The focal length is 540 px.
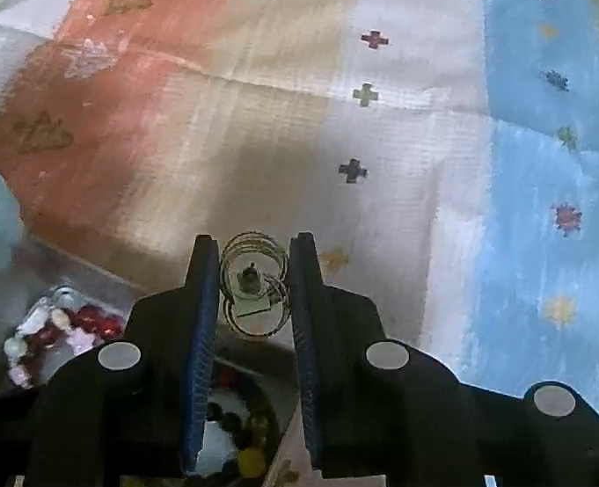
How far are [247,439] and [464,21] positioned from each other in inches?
12.92

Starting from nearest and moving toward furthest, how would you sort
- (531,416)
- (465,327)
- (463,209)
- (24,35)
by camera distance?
(531,416), (465,327), (463,209), (24,35)

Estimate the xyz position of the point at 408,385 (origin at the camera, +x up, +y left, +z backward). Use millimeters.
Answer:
(-22, -16, -79)

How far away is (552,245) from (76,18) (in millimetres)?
360

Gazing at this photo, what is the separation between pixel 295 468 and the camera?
0.793 feet

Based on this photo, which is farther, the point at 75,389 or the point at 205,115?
the point at 205,115

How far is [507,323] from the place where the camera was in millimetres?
277

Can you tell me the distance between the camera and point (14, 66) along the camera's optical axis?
1.066 feet

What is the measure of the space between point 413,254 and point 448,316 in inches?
1.55

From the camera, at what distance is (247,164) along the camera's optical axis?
1.025 feet

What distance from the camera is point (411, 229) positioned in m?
0.297

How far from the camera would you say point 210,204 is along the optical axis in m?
0.299

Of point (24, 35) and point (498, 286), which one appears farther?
point (24, 35)

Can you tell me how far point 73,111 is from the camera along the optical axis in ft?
1.031

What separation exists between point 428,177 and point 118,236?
0.180 m

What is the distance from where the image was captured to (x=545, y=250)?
29.7cm

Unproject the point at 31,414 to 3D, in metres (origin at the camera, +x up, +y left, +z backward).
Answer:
(-0.028, 0.039, -0.073)

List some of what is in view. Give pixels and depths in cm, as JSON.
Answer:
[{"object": "striped bedsheet", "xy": [441, 78], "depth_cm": 34.7}]
